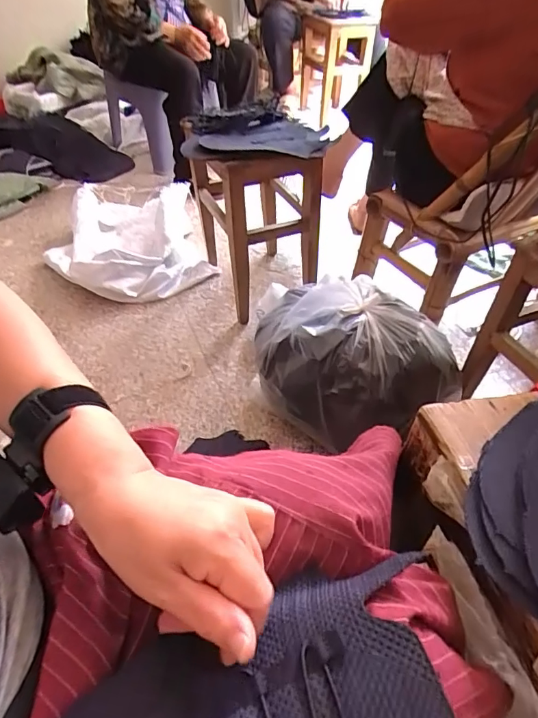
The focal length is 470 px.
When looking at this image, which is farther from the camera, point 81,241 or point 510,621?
point 81,241

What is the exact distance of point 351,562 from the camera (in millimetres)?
333

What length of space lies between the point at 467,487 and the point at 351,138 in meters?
1.139

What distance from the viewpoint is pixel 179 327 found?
1.188 m

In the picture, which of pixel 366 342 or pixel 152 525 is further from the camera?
pixel 366 342

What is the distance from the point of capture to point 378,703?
24.5cm

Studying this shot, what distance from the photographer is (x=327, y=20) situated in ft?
5.675

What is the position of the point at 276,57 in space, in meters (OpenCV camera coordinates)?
(0.029, -1.235, 1.910)

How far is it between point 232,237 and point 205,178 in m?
0.178

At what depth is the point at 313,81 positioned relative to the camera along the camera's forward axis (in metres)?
2.059

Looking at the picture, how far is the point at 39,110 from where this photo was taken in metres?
1.867

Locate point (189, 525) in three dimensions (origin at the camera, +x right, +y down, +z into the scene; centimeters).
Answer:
(-4.5, 9.5, 26.4)

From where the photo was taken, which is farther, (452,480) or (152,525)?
(452,480)

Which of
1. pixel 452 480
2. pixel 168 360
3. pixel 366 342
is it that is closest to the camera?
pixel 452 480

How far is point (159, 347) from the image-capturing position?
1.128m

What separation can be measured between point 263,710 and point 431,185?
1065 mm

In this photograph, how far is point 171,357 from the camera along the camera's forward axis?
110.6 centimetres

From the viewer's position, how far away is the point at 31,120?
6.118ft

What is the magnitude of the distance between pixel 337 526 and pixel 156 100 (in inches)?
57.92

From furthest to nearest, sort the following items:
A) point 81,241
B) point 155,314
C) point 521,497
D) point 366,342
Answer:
point 81,241, point 155,314, point 366,342, point 521,497

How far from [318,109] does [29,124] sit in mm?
1268

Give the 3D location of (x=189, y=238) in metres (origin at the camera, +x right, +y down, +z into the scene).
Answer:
(-0.242, -0.367, 1.417)

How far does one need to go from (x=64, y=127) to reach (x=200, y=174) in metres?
1.052
